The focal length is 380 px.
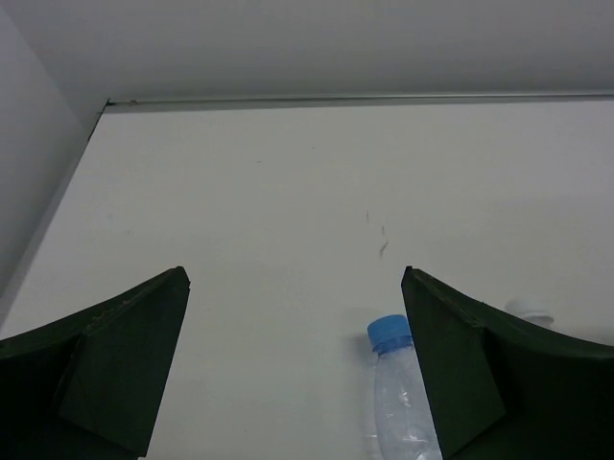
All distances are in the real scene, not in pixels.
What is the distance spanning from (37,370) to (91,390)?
0.065 feet

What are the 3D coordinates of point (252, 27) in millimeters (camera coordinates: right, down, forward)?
(-72, -253, 465)

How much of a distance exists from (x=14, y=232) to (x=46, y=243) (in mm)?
129

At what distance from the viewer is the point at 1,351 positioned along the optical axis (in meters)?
0.07

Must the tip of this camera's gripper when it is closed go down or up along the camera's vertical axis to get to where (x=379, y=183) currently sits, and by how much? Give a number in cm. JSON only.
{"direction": "up", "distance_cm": 7.0}

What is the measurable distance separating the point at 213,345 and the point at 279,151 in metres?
0.23

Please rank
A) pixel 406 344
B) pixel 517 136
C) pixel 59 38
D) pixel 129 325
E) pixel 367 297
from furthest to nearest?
pixel 59 38 > pixel 517 136 > pixel 367 297 > pixel 406 344 > pixel 129 325

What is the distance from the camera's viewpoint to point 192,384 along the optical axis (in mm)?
304

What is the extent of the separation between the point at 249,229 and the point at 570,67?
1.550ft

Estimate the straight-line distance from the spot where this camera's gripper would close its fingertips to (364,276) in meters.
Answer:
0.21

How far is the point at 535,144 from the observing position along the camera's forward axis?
436 mm

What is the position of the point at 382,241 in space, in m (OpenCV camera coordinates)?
(0.071, 0.011, 0.371)

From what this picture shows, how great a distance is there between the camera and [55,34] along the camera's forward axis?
0.48 metres

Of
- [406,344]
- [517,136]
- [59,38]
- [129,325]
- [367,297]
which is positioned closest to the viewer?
[129,325]

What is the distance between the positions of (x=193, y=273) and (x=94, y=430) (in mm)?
282

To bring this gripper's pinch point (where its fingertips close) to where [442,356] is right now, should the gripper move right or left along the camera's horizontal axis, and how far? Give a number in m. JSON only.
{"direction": "right", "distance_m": 0.045}

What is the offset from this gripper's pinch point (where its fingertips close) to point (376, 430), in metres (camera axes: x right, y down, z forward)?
(0.056, 0.132, 0.131)

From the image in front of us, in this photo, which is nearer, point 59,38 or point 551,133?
point 551,133

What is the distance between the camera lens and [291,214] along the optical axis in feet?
1.29

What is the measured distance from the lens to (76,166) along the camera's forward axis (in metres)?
0.46

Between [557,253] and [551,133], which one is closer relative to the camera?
[557,253]

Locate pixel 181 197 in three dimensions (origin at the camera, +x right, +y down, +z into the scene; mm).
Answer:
(-142, -36, 413)

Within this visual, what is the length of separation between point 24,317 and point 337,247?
0.976ft

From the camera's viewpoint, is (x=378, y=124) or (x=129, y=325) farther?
(x=378, y=124)

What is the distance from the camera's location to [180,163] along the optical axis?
1.451ft

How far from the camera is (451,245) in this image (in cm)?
36.5

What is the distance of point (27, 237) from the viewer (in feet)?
1.56
